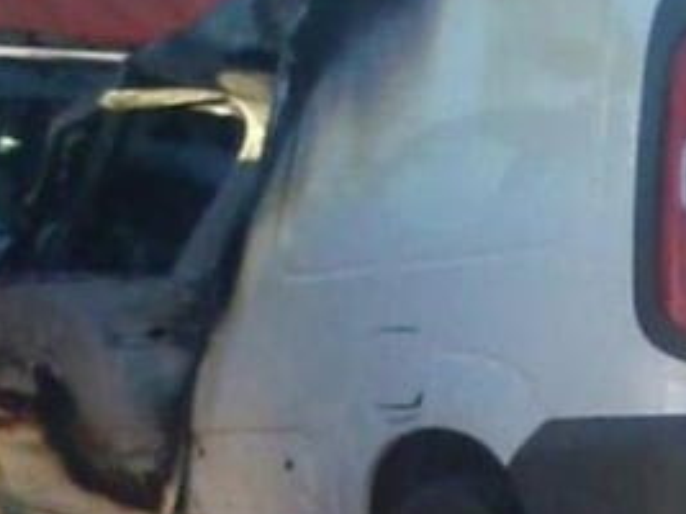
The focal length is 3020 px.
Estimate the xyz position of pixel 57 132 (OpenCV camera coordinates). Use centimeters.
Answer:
(-91, -40, 979)

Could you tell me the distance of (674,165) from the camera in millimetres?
6788

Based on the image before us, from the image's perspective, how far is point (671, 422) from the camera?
674 centimetres

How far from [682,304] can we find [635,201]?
0.26 meters

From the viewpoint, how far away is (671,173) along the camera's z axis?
6.79m

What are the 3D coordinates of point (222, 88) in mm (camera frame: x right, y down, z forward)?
(-354, -495, 8919)

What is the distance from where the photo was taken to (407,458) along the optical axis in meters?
7.64

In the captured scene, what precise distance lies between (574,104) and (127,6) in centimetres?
522

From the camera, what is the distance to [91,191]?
9.47 m

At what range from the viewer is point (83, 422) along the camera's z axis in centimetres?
897

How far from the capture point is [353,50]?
7.96 metres

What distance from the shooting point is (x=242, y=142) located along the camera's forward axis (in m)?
8.90

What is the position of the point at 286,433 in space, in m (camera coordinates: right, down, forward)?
(-0.15, 0.47, 8.09)

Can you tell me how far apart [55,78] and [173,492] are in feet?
10.4

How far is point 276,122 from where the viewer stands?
8.29 m

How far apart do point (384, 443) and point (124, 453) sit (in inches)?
55.4

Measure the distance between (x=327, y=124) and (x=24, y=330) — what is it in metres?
1.61

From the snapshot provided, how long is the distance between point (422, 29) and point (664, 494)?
1.56 metres
